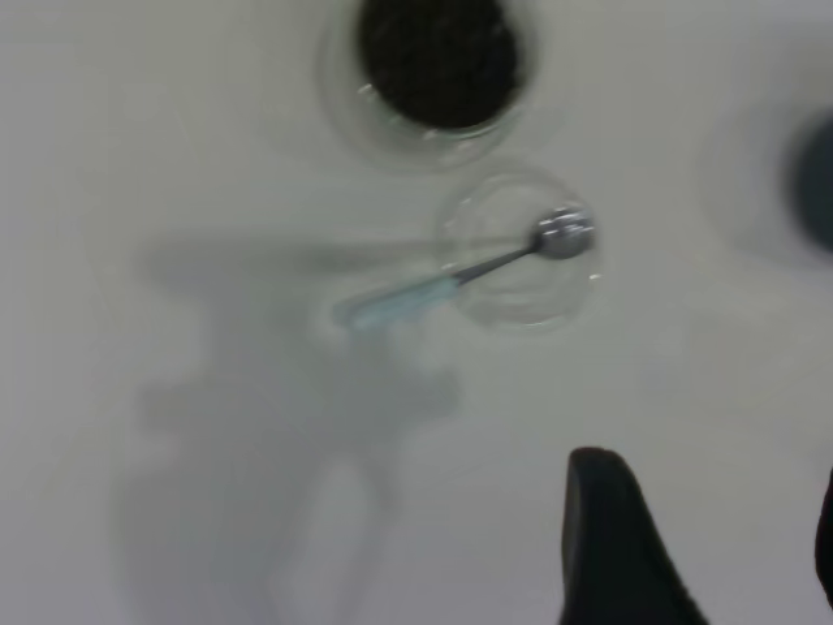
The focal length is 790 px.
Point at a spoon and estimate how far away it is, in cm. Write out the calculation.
Location: (562, 235)
Endpoints: (348, 327), (592, 222)
Span in pixels = √((592 - 348)² + (327 - 222)²) = 266 px
Real span ≈ 14.6 cm
Depth = focal length · real span / span in pixels = 790 · 14.6 / 266 = 43.4 cm
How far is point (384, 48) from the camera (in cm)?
35.2
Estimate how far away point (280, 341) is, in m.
0.42
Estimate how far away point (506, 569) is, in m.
0.43
